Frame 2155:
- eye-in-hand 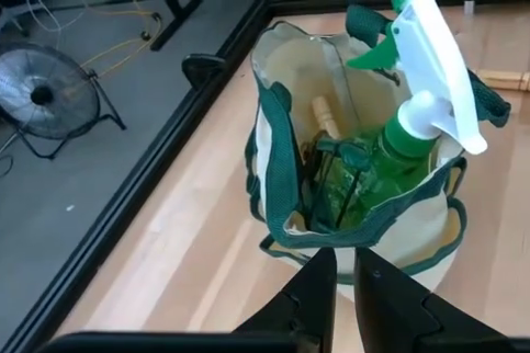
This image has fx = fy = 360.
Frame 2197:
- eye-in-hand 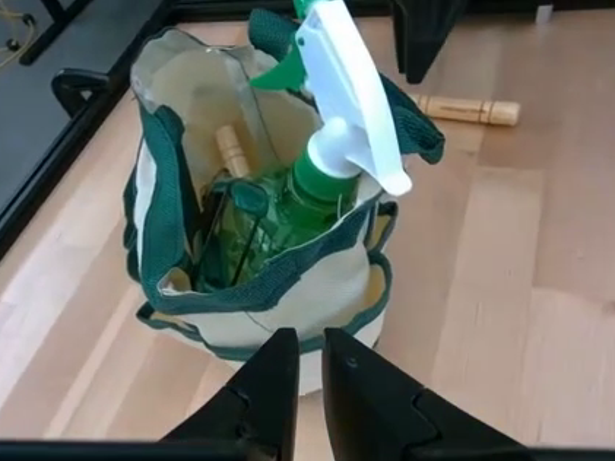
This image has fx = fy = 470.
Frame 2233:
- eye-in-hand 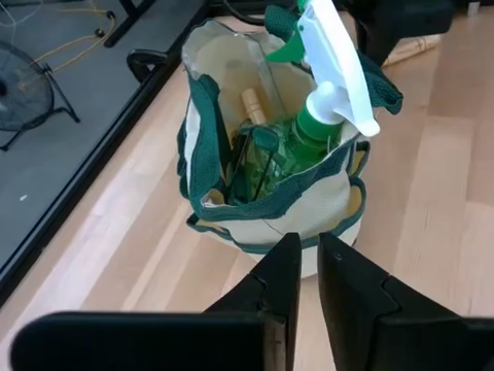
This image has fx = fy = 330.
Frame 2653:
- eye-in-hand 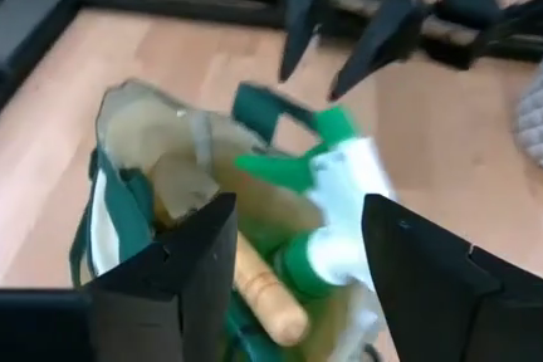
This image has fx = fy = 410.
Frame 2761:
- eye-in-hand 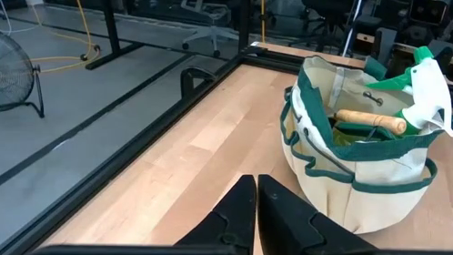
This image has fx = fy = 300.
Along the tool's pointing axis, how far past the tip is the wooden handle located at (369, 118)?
202 millimetres
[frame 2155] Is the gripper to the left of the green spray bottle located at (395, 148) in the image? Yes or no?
Yes
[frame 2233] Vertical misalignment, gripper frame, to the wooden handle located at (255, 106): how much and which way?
18 millimetres up
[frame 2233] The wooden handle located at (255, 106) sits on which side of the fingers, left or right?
Left
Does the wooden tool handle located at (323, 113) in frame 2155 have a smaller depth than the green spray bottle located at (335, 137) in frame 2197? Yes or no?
No
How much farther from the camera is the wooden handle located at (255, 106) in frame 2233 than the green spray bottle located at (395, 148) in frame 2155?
134 millimetres
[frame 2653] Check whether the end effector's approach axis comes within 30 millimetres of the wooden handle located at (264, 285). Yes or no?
No
